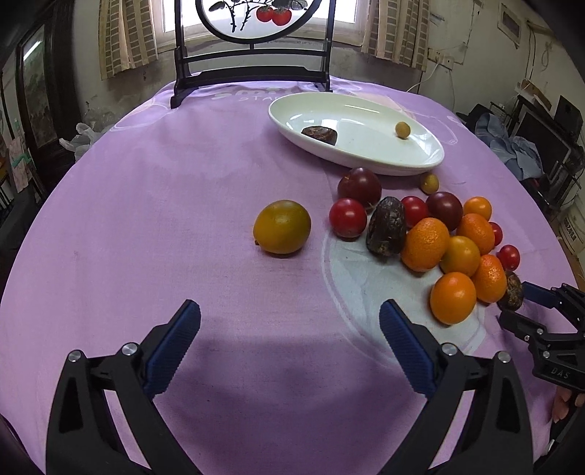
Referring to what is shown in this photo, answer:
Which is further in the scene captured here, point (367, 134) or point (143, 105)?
point (143, 105)

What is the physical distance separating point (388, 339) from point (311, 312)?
54 millimetres

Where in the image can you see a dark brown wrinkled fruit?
(319, 134)

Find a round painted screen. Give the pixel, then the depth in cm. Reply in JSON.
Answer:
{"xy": [252, 69], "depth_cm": 40.6}

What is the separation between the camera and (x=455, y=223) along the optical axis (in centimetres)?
17.0

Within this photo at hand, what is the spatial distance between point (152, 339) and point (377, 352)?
12.5 cm

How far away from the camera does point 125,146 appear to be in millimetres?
259

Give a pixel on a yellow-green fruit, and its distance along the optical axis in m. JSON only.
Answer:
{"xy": [282, 227], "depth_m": 0.145}

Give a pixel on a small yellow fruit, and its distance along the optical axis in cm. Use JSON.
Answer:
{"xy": [402, 130], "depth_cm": 28.2}

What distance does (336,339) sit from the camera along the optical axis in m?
0.128

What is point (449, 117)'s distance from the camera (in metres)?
0.440

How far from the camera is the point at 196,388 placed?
10.4 cm

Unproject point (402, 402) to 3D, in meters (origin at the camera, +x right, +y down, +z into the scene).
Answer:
(0.070, 0.100, 0.099)

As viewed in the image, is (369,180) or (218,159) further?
(218,159)

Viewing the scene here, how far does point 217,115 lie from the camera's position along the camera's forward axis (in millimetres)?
320

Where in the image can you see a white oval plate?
(417, 161)

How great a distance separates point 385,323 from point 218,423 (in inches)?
4.31

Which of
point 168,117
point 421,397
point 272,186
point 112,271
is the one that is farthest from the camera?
point 168,117

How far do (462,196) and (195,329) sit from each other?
0.329m

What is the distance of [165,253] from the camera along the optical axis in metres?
0.160

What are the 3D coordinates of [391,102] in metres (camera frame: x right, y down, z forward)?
(0.242, -0.327, 0.418)

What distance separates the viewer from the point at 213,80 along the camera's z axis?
0.412 meters
